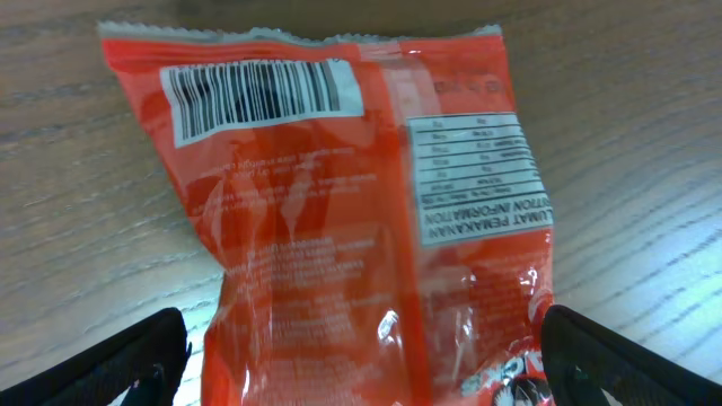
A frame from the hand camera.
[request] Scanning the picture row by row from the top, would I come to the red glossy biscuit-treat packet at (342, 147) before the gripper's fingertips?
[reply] yes
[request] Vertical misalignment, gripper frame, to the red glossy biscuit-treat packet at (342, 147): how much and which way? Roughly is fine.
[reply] up 47 mm
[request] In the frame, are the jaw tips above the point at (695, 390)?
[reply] yes
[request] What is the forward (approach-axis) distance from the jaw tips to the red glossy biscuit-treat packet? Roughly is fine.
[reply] roughly 10 mm
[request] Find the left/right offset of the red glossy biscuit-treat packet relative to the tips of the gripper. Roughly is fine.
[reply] left 3 mm
